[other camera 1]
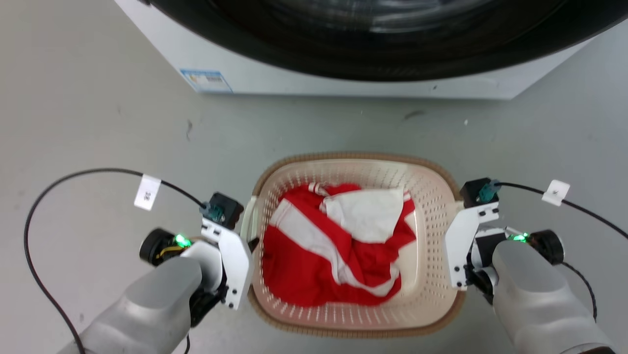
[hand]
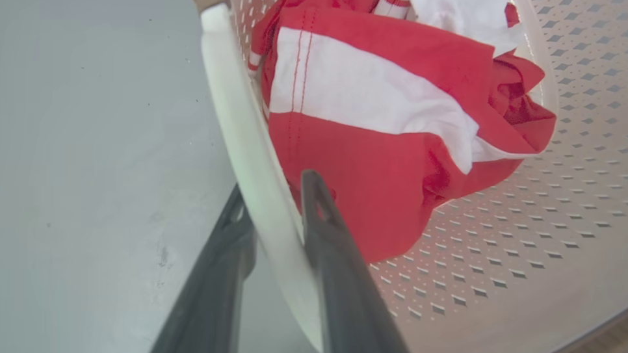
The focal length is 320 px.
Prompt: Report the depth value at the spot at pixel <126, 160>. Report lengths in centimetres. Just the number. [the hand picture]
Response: 31.4

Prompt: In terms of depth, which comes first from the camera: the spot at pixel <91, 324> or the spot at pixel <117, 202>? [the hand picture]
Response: spot at pixel <91, 324>

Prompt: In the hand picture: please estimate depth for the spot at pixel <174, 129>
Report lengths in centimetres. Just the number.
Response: 32.0

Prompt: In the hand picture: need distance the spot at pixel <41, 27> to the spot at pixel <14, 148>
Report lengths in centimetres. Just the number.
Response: 12.5

